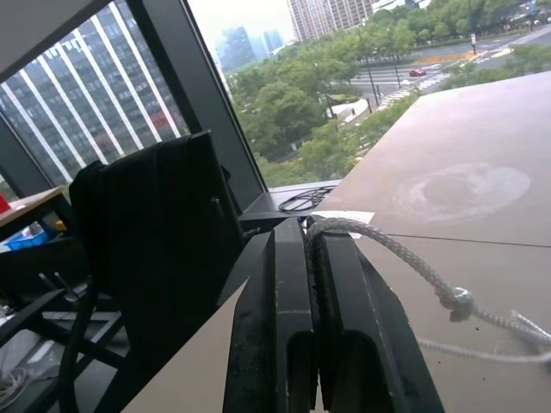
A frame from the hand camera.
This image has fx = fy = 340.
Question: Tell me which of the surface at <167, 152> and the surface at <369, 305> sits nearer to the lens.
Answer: the surface at <369, 305>

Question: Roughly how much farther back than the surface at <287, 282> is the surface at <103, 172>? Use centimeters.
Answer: 75.0 cm

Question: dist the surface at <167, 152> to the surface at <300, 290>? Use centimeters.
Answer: 75.4 cm

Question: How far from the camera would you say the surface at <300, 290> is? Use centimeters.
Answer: 6.6 cm

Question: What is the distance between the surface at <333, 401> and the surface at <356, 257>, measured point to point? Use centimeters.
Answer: 2.9 cm

